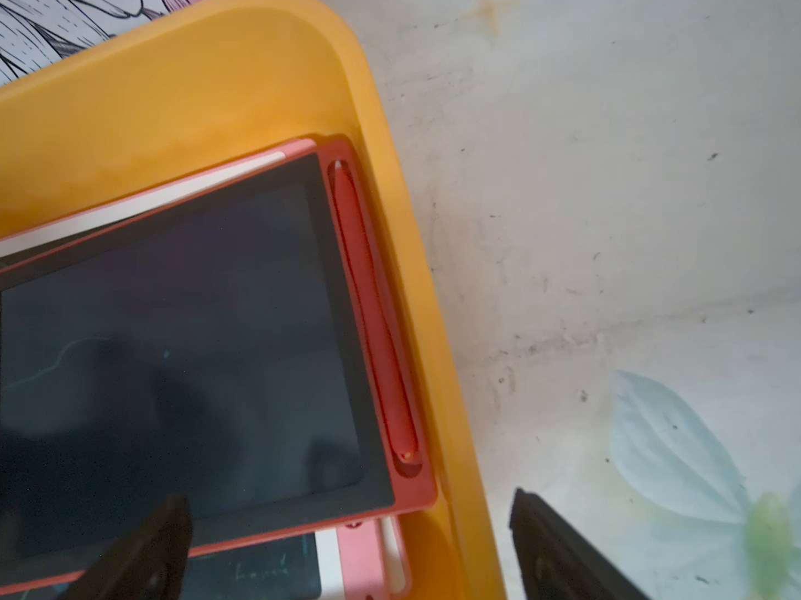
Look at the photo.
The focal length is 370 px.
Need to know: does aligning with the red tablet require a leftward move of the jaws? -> Yes
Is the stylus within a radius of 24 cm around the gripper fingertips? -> Yes
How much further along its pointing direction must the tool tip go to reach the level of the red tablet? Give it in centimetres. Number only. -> 7.3
